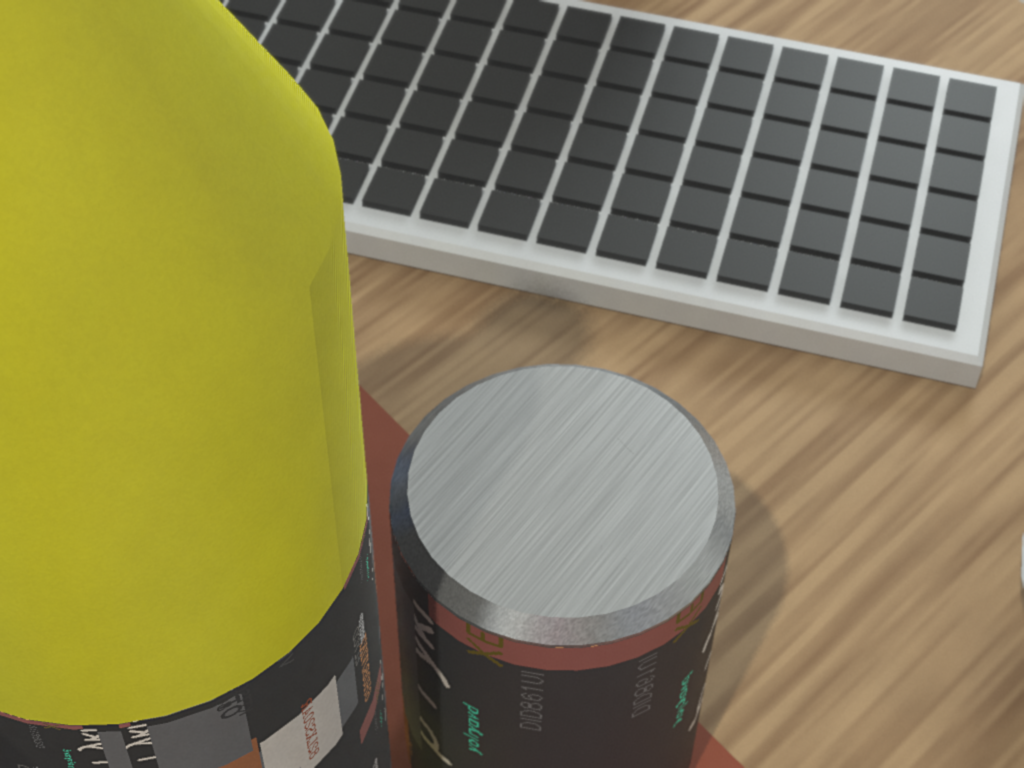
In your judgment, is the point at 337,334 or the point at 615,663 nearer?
the point at 337,334

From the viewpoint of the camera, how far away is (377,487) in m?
0.520

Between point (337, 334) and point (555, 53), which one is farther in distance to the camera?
point (555, 53)

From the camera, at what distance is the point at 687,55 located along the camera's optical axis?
61.6cm

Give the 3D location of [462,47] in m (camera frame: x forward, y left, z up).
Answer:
(0.617, 0.017, 0.115)

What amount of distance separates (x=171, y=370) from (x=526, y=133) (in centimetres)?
36.2

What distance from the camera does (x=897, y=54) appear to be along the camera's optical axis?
2.112 feet

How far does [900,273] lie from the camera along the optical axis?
55.7 cm

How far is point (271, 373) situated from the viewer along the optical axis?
255mm

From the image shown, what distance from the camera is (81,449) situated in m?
0.242

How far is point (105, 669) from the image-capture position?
28.4 cm

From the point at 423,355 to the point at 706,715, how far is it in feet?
0.478

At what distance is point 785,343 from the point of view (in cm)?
55.2

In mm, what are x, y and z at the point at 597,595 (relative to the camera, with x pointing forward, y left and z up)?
(367, -17, -43)

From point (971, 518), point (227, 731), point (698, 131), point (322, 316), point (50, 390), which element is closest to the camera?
point (50, 390)

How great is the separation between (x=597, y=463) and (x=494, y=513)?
1.01 inches

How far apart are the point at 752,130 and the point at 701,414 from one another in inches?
4.40
